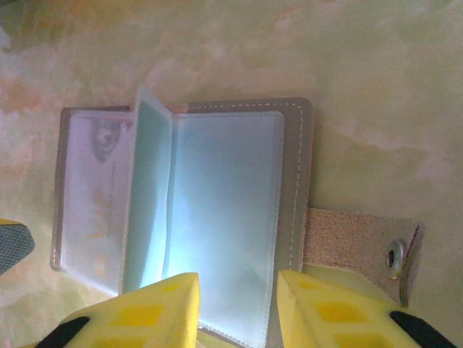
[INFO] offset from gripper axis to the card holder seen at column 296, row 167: 2.3 centimeters to the right, 2.9 centimeters up.
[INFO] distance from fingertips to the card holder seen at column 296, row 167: 4.9 centimeters.
